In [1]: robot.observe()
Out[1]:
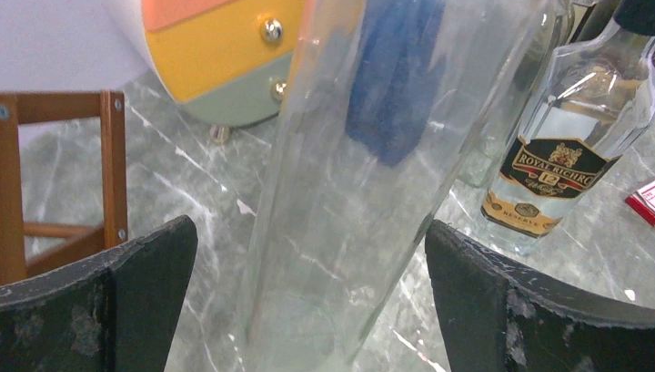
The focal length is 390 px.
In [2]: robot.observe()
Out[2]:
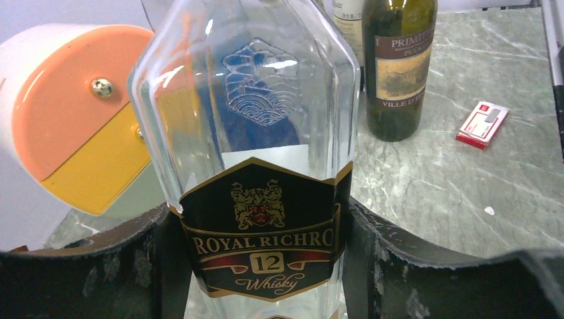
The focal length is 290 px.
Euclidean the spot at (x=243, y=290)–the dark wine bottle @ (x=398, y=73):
29.1 centimetres
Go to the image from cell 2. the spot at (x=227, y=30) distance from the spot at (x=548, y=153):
43.3 centimetres
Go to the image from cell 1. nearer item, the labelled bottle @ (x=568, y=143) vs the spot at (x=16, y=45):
The labelled bottle @ (x=568, y=143)
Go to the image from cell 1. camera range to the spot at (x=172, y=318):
12.6 centimetres
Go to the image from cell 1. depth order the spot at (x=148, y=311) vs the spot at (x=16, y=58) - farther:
The spot at (x=16, y=58)
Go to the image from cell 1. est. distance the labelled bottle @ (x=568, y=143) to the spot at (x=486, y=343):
21.9 centimetres
